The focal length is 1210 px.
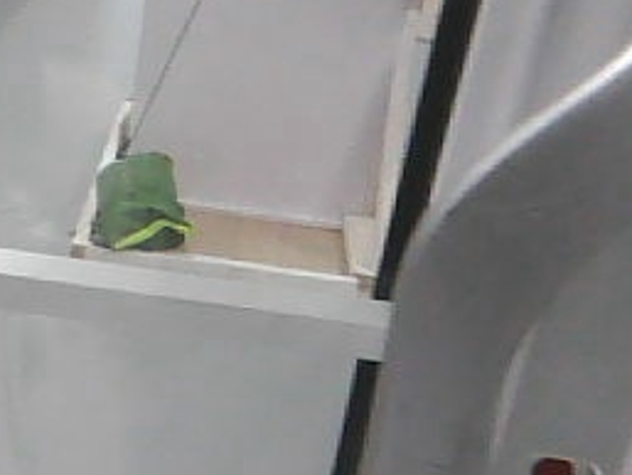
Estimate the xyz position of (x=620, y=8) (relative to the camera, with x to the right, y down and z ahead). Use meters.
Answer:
(0.066, -0.050, 0.283)

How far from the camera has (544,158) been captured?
20.4cm

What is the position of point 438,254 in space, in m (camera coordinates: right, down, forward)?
(0.020, 0.003, 0.206)

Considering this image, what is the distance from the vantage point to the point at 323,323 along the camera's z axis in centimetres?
30.3

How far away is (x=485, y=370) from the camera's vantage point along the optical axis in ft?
0.710

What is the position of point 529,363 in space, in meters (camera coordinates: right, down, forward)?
(0.045, 0.027, 0.262)

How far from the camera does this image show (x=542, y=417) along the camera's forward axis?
26.2 cm

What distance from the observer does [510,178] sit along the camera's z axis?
0.201 meters

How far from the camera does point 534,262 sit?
207 millimetres

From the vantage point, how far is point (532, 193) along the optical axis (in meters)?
0.203

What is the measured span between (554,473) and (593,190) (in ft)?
0.302

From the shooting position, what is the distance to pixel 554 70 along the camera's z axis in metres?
0.289

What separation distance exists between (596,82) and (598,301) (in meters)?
0.045

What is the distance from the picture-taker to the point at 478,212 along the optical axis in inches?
7.99
